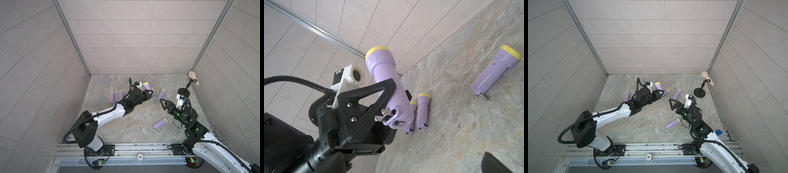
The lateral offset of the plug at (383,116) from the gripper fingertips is 3.8cm to the left.
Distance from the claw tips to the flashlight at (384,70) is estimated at 15.1cm.
